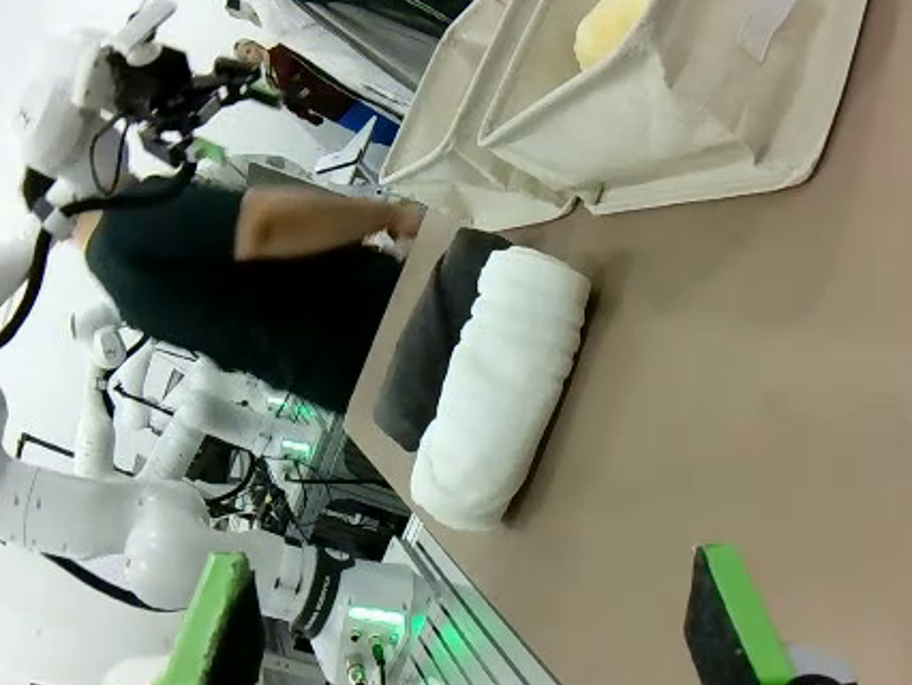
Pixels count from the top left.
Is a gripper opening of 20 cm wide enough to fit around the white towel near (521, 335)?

Yes.

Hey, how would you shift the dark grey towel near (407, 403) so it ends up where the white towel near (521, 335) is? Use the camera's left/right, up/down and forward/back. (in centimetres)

Right: 9.7 cm, up: 5.6 cm, back: 16.0 cm.

